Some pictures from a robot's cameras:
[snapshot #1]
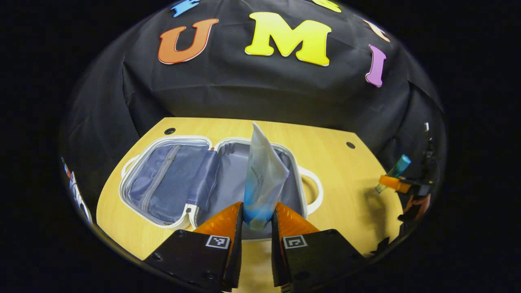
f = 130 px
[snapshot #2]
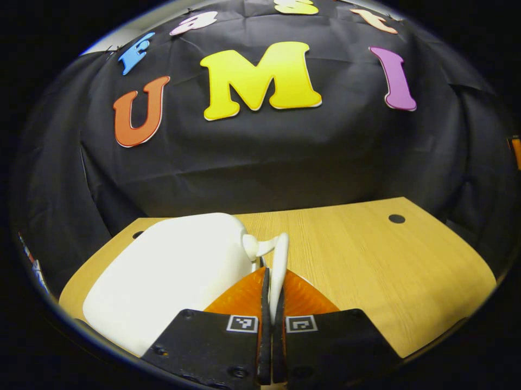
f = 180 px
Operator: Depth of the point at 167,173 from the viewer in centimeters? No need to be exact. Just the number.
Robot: 51
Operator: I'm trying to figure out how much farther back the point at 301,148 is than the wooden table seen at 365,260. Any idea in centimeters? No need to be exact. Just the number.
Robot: 16
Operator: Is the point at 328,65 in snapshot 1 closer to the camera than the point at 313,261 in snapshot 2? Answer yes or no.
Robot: No
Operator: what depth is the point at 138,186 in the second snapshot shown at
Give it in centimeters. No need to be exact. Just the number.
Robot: 54
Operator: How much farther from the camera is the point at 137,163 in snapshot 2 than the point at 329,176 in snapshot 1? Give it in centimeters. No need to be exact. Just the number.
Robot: 14
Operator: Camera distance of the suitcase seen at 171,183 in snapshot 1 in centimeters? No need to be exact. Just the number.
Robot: 23
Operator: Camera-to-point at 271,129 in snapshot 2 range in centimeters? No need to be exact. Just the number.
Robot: 43
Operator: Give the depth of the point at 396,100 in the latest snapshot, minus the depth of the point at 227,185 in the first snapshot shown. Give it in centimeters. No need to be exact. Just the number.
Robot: 4
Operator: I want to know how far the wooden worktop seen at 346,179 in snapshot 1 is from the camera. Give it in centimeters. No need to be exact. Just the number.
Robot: 36
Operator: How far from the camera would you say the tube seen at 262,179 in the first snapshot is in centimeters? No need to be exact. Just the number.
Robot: 10
